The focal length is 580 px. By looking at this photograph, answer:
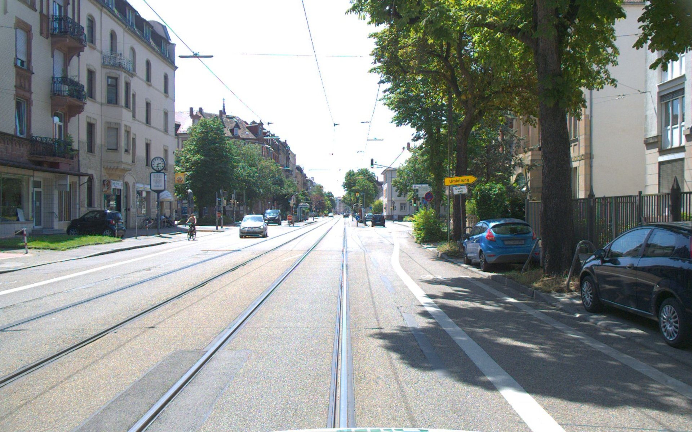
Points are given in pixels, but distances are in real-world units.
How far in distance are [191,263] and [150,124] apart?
3723 cm

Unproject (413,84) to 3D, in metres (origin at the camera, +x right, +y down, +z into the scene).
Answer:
(2.89, -5.72, 27.23)

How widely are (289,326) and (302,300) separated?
2356mm

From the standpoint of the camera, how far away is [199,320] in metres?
8.09

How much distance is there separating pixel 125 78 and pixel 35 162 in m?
12.1

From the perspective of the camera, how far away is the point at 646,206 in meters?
17.5

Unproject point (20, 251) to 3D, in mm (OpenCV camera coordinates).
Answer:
(-12297, 1367, 21563)

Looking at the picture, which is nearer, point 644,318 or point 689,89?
point 644,318

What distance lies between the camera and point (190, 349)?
6489 millimetres

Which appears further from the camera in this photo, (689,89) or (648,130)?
(648,130)

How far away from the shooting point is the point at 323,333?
24.0 ft

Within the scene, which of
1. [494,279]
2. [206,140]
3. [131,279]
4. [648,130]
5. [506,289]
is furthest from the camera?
[206,140]

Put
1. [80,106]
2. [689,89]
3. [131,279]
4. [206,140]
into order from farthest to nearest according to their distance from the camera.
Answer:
[206,140], [80,106], [689,89], [131,279]

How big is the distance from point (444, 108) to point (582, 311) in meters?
22.7

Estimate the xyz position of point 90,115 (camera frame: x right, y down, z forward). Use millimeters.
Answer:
(-17508, -6181, 38957)

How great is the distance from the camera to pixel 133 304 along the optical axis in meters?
9.61

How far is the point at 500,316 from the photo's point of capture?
9.07 metres

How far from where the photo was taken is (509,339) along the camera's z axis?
24.2 feet

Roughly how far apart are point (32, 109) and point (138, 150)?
16.5m

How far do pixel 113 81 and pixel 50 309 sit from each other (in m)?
36.1

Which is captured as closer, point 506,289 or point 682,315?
point 682,315

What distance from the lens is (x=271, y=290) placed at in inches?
449

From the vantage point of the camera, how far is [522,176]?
43.0m
